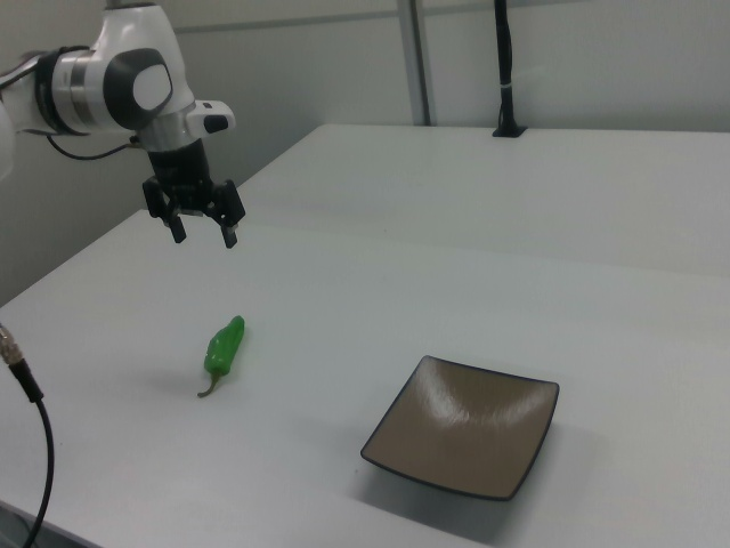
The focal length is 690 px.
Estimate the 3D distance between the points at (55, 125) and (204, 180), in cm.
21.1
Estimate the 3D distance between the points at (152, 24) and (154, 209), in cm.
28.8
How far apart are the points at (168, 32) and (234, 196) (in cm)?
23.5
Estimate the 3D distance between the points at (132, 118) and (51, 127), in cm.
10.9
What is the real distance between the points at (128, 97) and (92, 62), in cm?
5.8
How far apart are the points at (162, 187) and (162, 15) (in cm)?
24.7
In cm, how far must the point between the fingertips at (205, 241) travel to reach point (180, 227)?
4.7
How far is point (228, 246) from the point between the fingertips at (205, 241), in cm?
5.0
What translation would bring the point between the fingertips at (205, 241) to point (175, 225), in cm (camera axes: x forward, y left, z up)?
-0.3, 4.6, 2.4
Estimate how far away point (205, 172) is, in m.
0.977
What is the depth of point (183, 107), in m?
0.916
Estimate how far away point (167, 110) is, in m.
0.896
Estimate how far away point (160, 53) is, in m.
0.859
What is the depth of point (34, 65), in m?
0.822
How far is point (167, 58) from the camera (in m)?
0.871
